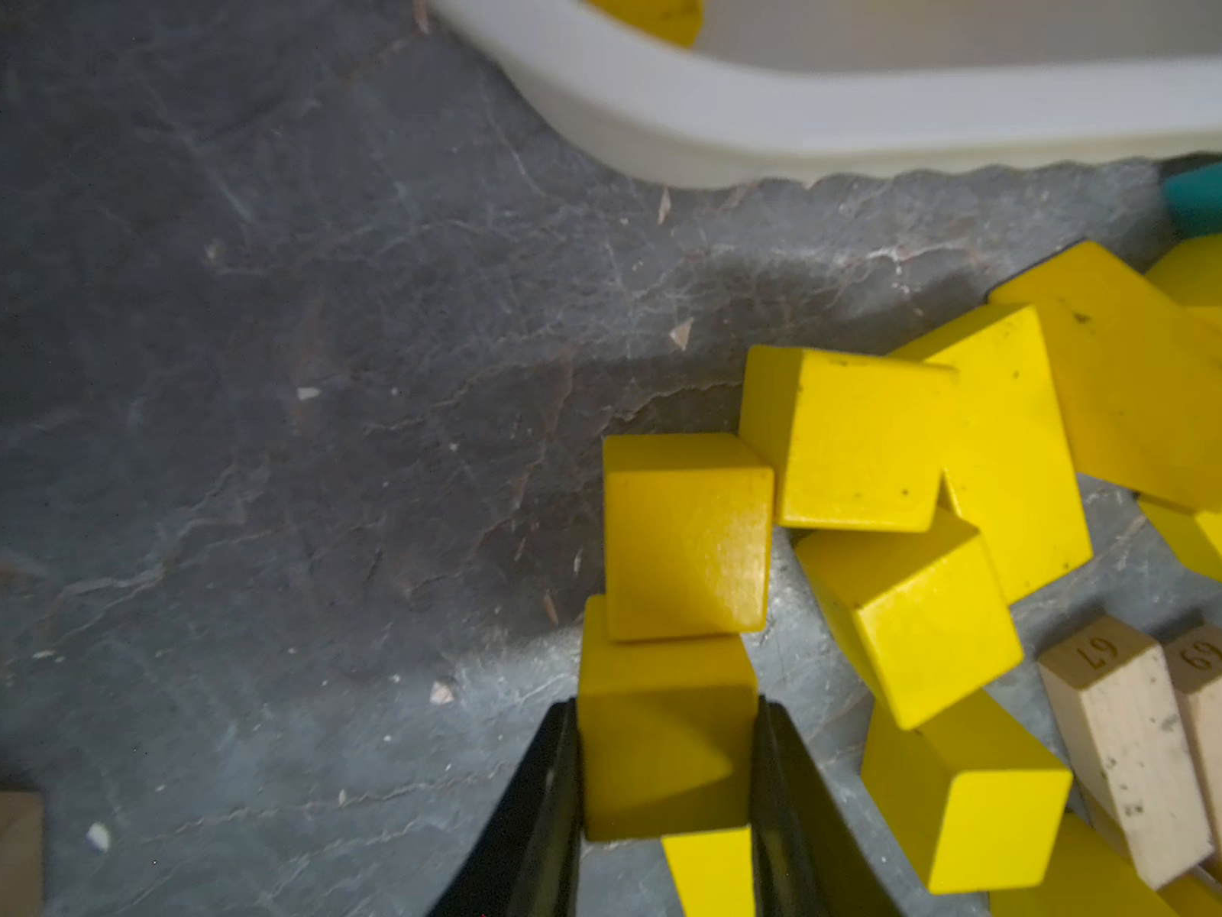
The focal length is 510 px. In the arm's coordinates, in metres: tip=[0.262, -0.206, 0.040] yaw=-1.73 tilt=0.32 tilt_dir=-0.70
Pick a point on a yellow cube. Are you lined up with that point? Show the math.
Yellow cube: pixel (664, 755)
Where the gripper would land: (662, 735)
Gap right in the image ≈ -0.002 m
Gap up in the image ≈ 0.007 m, after correcting for the viewing angle (in raw pixels, the point is below the landing spot)
Image right, in the arm's axes = (cos(yaw), sin(yaw)) = (cos(-1.73), sin(-1.73)) = (-0.159, -0.987)
Image up, in the arm's axes = (-sin(yaw), cos(yaw)) = (0.987, -0.159)
Move = gap right × image right + gap up × image up = -0.002 × (-0.159, -0.987) + 0.007 × (0.987, -0.159) = (0.007, 0.001) m
New position = tip + move = (0.262, -0.206) + (0.007, 0.001) = (0.269, -0.205) m
Distance to move = √(0.007² + 0.001²) = 0.007 m
Lined up (within 0.02 m)? 0.007 < 0.02, so yes
